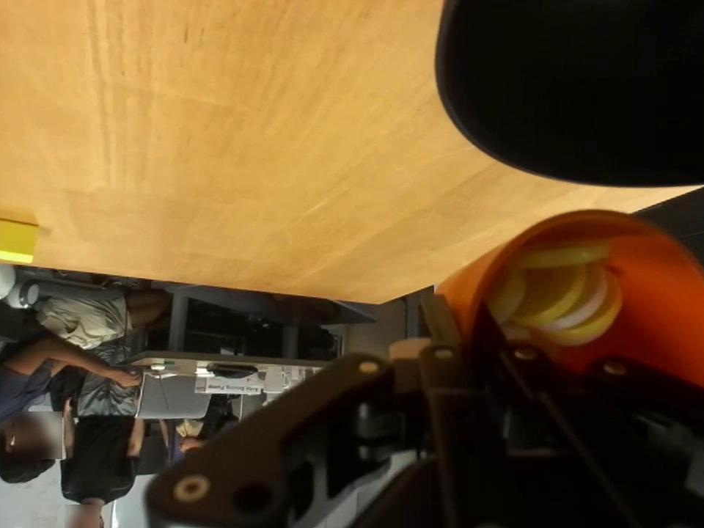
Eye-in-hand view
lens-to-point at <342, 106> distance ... 11.2 inches.
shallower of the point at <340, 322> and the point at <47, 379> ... The point at <47, 379>.
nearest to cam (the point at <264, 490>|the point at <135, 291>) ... The point at <264, 490>.
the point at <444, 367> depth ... 4.8 inches.
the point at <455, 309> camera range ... 6.2 inches.
